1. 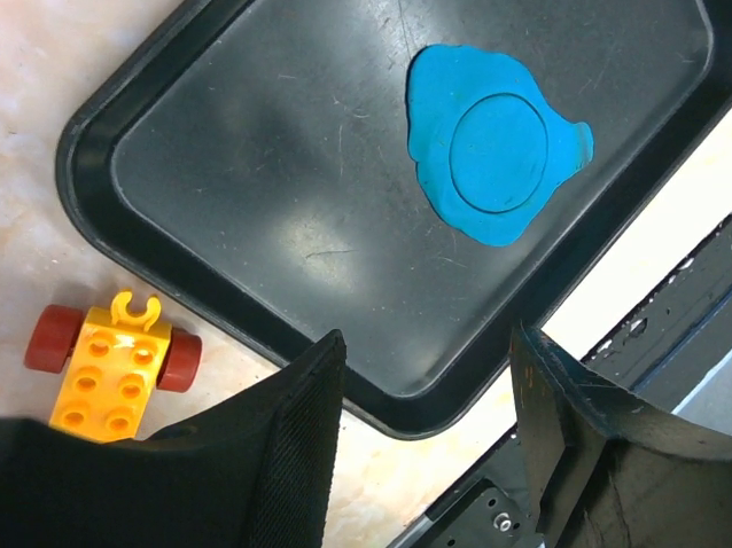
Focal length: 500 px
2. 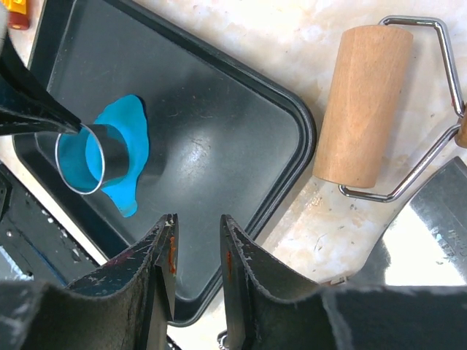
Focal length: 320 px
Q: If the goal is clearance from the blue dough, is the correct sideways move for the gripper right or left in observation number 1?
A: left
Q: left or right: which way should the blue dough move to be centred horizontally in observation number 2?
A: right
